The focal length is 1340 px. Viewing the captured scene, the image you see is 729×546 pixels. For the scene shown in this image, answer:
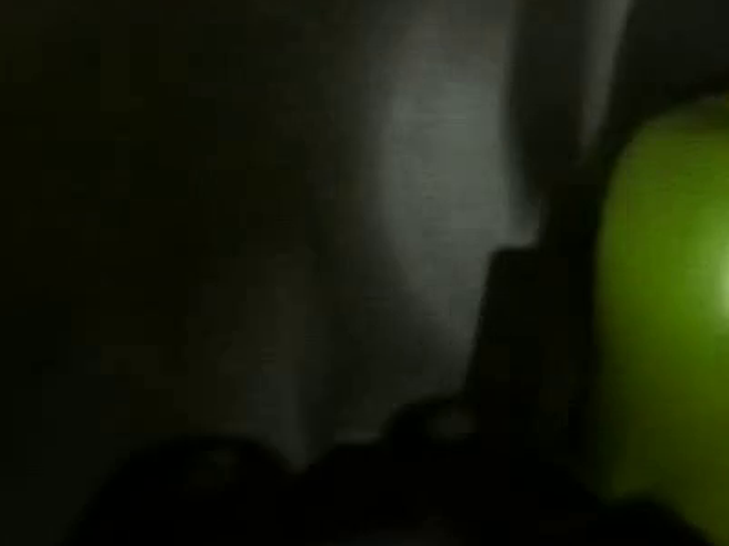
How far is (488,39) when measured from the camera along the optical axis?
14.1 cm

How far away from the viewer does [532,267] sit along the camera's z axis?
145mm

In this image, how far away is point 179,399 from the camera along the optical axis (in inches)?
6.32

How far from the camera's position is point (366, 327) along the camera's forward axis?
16.5cm

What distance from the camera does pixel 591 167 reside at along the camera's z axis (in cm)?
15.2

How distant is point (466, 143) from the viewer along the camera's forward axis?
15.1 cm

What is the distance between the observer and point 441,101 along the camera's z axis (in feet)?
0.484

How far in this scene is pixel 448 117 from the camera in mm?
149

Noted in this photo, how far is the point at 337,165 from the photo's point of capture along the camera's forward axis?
15.2cm
